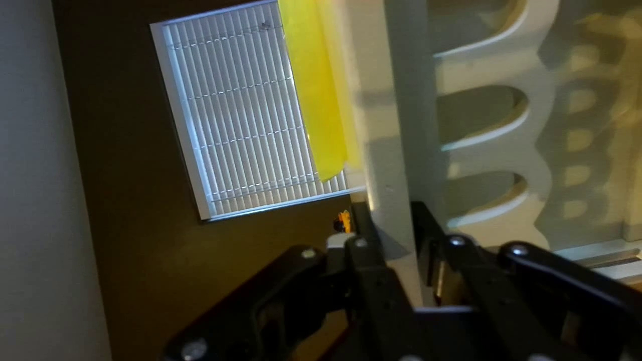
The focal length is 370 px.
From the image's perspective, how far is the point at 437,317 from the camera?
9.3 centimetres

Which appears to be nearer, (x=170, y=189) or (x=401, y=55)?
(x=401, y=55)

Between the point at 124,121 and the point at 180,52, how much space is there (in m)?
0.501

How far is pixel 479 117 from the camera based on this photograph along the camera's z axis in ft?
0.533

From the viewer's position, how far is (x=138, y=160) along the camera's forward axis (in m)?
2.102

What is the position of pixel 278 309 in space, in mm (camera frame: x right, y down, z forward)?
(-12, 34, 99)

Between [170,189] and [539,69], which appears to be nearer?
[539,69]

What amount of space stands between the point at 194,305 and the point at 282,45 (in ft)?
5.272

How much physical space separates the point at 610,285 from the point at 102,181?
2.429 meters

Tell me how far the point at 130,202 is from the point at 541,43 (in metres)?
2.327

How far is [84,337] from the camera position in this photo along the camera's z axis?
205.7 cm

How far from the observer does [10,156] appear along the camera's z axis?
1671mm

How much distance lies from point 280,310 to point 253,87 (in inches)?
82.09

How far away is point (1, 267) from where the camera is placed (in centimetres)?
158.4

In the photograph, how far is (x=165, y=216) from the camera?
214.5 centimetres

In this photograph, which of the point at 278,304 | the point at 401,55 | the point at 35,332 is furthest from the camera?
the point at 35,332

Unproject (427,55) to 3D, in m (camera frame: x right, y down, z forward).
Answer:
(0.040, -0.049, 0.142)

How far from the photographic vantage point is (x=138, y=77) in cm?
203.6

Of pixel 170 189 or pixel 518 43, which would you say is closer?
pixel 518 43

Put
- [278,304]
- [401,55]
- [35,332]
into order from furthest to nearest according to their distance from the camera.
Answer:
[35,332] > [401,55] > [278,304]

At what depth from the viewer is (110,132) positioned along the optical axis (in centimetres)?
207.9

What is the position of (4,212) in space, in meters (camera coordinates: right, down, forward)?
(-1.404, 0.129, 1.621)

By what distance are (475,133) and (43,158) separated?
7.400 ft
